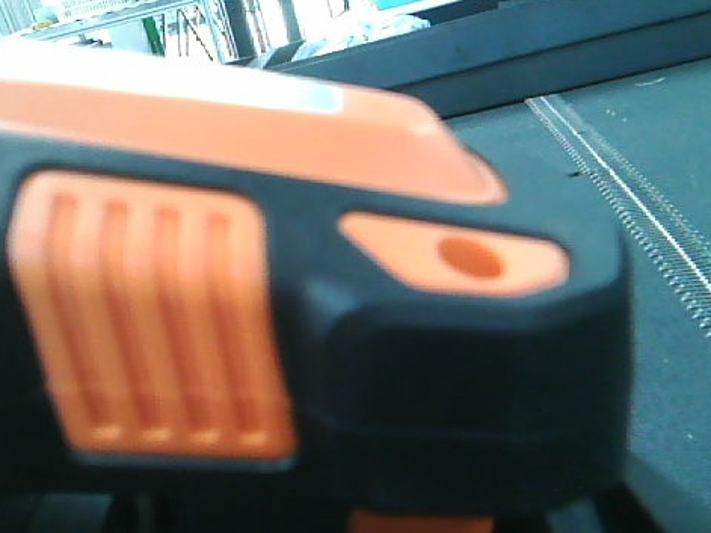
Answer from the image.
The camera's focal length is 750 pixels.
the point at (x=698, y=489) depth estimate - 26.2 cm
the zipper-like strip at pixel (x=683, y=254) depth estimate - 38.5 cm
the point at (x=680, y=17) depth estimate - 67.2 cm
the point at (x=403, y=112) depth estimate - 8.1 cm
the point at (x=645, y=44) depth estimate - 68.4 cm
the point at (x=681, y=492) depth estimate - 8.5 cm
